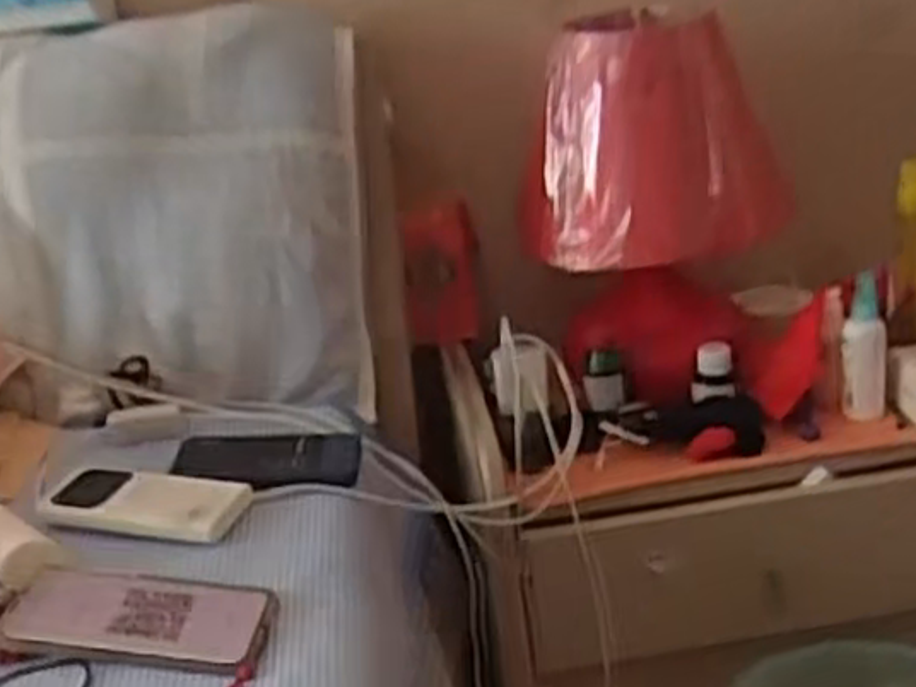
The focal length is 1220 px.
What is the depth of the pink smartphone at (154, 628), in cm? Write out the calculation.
Opposite edges: (10, 605), (268, 635)
Real span across the line of sight ~ 16.5 cm
Span in the image = sqrt((268 - 10)**2 + (635 - 605)**2) = 260 px
Distance from the camera = focal length * real span / span in the image = 1220 * 16.5 / 260 = 77.4 cm
